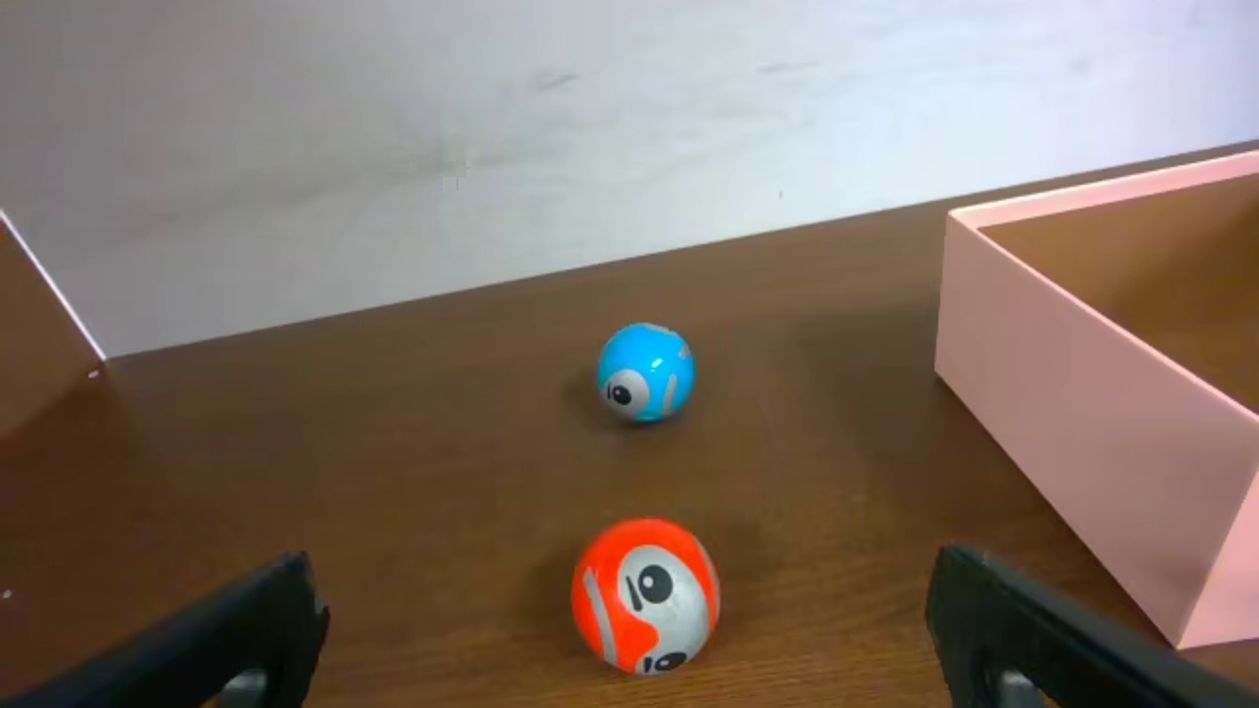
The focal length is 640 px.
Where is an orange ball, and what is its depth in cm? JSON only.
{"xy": [644, 577], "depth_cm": 22.9}
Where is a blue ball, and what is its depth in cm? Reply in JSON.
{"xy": [644, 360], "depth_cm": 36.9}
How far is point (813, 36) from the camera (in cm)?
53.5
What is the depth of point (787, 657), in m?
0.252
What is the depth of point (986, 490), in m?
0.304
